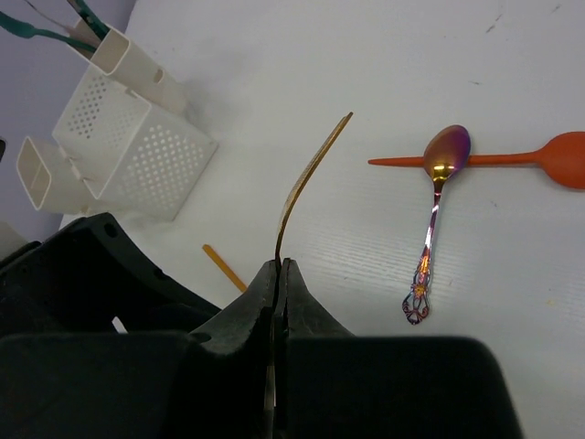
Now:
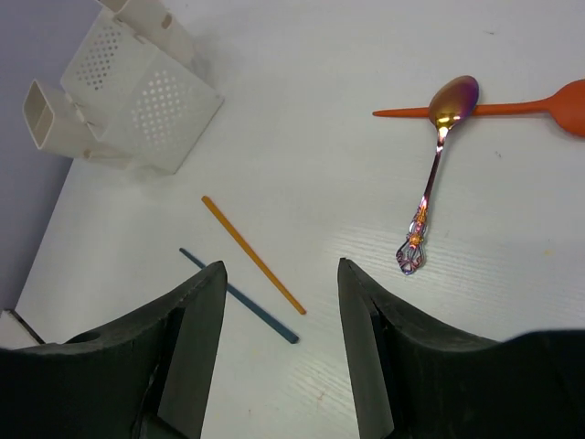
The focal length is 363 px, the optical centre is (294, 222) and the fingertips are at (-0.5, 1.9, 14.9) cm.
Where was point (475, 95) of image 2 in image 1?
[468, 146]
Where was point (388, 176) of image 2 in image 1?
[387, 225]
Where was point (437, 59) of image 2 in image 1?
[427, 107]
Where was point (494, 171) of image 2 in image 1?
[492, 221]
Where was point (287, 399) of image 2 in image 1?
out of view
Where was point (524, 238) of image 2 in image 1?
[525, 288]
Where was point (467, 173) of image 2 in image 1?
[465, 223]
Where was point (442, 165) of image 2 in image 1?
[441, 214]
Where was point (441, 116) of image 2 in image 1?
[436, 165]
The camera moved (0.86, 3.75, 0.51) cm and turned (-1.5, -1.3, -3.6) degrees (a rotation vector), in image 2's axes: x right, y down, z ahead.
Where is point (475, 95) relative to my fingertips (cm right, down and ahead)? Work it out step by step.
Match in image 1: (468, 146)
Lens distortion: small
Corrected for the turn = (468, 146) rotated by (1.5, 1.3, 3.6) degrees = (484, 147)
Parallax in y = 147 − 95 = 52 px
Pixels from centre = 147 − 222 = -75 px
Depth = (focal length × move down − pixels from centre × move ahead) / parallax = (363 × 3.75 − (-75) × 0.51) / 52 = (1361.25 − (-38.25)) / 52 = 1399.5 / 52 = 26.9 cm
Right of the camera ≈ 13.6 cm
Down from the camera ≈ -9.5 cm
From the fingertips = (right, down, depth) − fingertips = (13.6, -9.5, 26.9) − (-0.5, 1.9, 14.9) = (14.1, -11.4, 12.0) cm
Is that point where the fingertips would close? no
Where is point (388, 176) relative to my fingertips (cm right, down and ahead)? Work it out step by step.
Match in image 1: (387, 225)
Lens distortion: small
Corrected for the turn = (387, 225) rotated by (1.5, 1.3, 3.6) degrees = (396, 222)
Parallax in y = 222 − 176 = 46 px
Pixels from centre = 222 − 222 = 0 px
Depth = (focal length × move down − pixels from centre × move ahead) / parallax = (363 × 3.75 − 0 × 0.51) / 46 = (1361.25 − 0) / 46 = 1361.25 / 46 = 29.6 cm
Right of the camera = (x − centre x) × depth / focal length = (388 − 294) × 29.6 / 363 = 7.7 cm
Down from the camera = (y − centre y) × depth / focal length = (176 − 222) × 29.6 / 363 = -3.8 cm
From the fingertips = (right, down, depth) − fingertips = (7.7, -3.8, 29.6) − (-0.5, 1.9, 14.9) = (8.2, -5.7, 14.7) cm
Is that point where the fingertips would close? no
